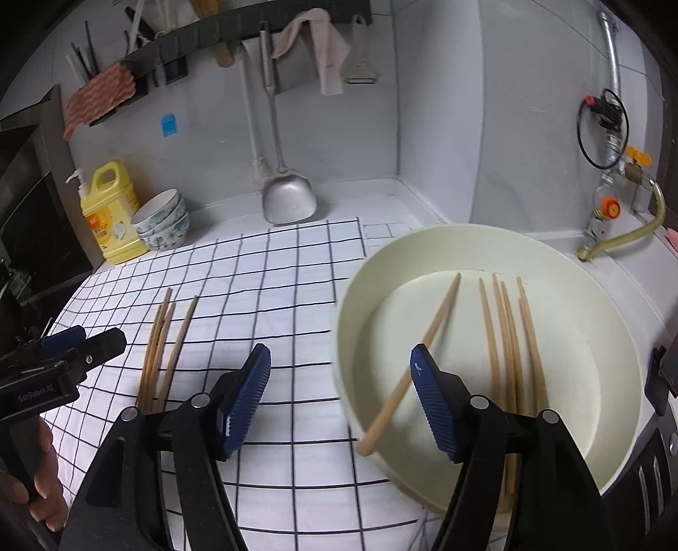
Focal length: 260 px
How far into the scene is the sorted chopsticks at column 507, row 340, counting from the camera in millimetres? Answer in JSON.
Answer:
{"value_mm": 209}
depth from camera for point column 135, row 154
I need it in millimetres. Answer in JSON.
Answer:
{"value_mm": 367}
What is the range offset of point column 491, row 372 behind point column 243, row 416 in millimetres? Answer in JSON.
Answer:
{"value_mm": 117}
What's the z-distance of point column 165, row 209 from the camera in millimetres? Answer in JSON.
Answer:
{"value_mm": 372}
